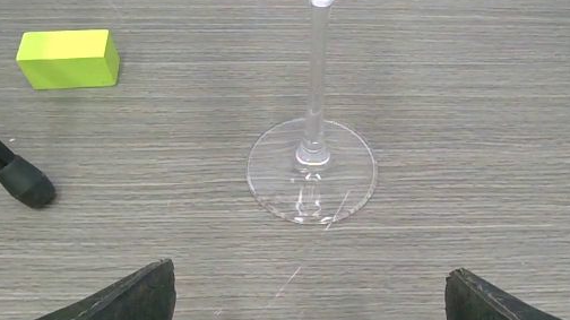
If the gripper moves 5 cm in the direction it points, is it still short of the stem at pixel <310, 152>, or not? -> yep
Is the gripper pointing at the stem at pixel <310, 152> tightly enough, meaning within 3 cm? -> nope
